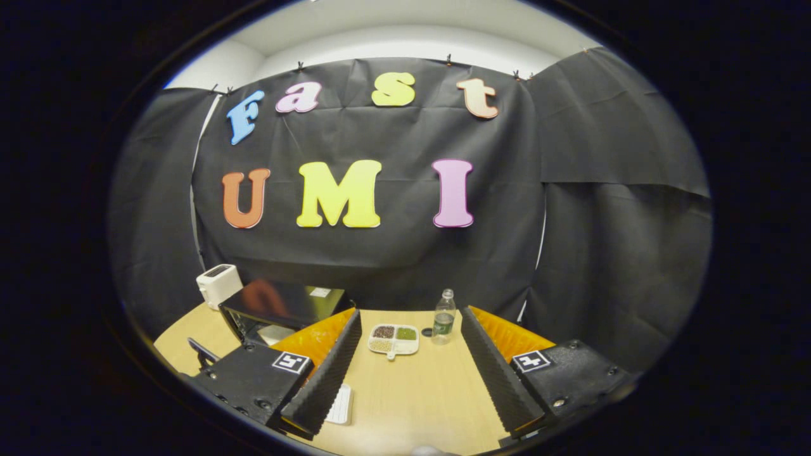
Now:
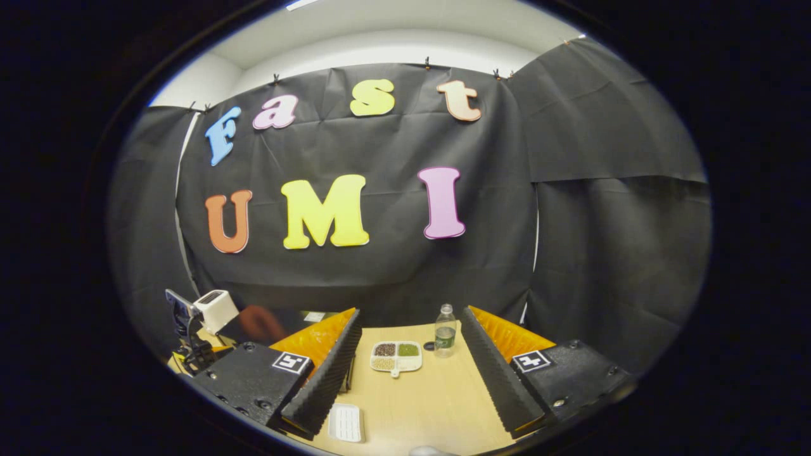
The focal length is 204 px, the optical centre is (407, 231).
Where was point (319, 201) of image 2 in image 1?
[334, 183]
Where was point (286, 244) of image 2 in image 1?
[299, 222]
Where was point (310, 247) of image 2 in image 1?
[322, 226]
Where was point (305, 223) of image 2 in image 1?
[320, 203]
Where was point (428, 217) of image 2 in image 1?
[438, 206]
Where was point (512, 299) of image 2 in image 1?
[512, 295]
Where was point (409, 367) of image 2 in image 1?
[405, 351]
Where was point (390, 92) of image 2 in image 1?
[411, 85]
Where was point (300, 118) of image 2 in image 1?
[323, 104]
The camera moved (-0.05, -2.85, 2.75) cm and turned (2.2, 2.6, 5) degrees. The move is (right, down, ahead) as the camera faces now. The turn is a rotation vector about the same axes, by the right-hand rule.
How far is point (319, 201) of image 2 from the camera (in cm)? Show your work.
Match in image 1: (334, 183)
Lens distortion: too large to triangulate
Depth ≈ 69.6 cm
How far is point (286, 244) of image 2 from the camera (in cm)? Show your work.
Match in image 1: (299, 222)
Lens distortion: too large to triangulate
Depth ≈ 68.5 cm
